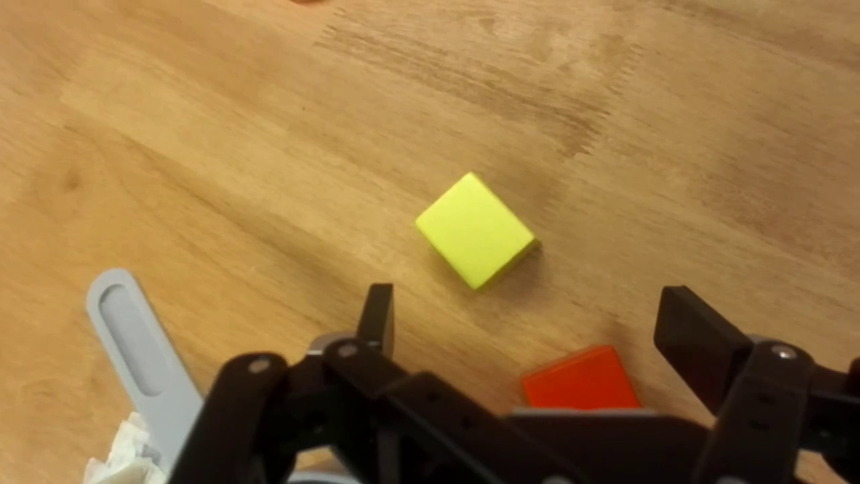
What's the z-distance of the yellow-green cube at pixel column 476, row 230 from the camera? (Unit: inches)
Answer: 6.8 inches
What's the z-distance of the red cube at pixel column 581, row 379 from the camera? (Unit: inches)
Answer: 6.7 inches
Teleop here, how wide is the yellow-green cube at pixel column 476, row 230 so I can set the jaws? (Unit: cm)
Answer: 3.5 centimeters
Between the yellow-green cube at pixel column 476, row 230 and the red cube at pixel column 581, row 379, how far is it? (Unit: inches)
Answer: 2.5 inches
